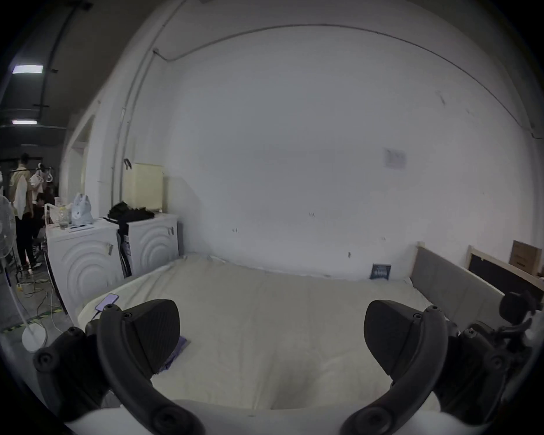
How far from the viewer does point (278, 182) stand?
130.2 cm

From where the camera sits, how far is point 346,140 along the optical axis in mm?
1123

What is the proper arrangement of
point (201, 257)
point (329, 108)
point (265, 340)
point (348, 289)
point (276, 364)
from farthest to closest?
point (201, 257) → point (329, 108) → point (348, 289) → point (265, 340) → point (276, 364)

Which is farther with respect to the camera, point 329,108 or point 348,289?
point 329,108

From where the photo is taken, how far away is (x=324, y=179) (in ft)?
3.955

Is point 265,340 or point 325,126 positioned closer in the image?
point 265,340

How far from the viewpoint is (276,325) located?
0.652 meters

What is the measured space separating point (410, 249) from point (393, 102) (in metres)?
1.265

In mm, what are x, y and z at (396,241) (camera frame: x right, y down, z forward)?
(1007, 190, 1090)

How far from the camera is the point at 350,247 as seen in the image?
3.947ft

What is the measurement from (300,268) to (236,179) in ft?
3.051

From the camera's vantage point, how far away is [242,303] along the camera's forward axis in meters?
0.804

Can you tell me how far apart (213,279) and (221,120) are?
138.9 centimetres

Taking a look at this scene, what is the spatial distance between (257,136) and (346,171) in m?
0.783

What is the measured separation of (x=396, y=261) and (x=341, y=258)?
497 millimetres

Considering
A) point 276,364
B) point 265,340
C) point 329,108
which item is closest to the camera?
point 276,364

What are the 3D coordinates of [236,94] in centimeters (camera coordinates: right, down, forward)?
(-34.2, -119.5, 130.1)

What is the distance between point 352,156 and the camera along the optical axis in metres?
1.129

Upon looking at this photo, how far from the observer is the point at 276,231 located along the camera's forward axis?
1.347 meters

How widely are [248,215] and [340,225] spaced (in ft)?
2.484

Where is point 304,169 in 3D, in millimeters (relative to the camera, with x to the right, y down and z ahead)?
(249, -370, 1240)

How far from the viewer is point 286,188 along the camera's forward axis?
4.236 ft
